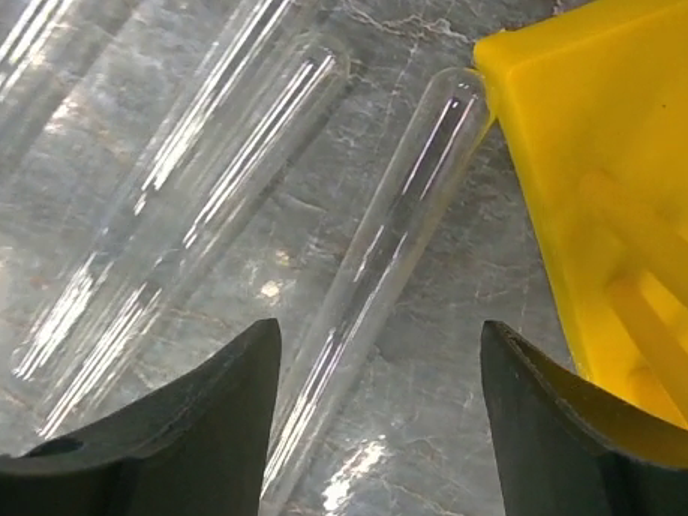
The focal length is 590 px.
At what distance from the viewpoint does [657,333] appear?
13.0 centimetres

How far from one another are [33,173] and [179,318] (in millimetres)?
56

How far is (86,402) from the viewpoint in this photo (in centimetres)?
19.9

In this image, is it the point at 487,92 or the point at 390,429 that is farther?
the point at 390,429

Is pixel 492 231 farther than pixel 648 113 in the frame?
Yes

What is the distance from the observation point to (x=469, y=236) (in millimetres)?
161

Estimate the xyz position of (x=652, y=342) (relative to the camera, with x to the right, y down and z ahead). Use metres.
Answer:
(0.070, 0.019, 0.129)

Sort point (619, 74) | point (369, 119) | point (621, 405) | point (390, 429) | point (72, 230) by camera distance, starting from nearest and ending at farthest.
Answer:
point (621, 405)
point (619, 74)
point (369, 119)
point (72, 230)
point (390, 429)

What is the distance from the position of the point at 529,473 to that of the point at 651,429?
2.6 centimetres

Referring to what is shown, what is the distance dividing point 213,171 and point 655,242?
0.108 metres

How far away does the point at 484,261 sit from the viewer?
165 millimetres

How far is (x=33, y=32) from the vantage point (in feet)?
0.473

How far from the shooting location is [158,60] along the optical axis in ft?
0.476

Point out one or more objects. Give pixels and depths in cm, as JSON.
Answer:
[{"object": "yellow rack", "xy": [660, 144], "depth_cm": 13.1}]

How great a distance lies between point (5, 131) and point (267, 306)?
8.3cm

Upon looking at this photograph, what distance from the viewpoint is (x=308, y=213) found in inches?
6.37

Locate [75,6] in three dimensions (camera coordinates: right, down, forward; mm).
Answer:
(-63, -59, 141)

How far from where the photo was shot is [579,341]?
0.533 feet
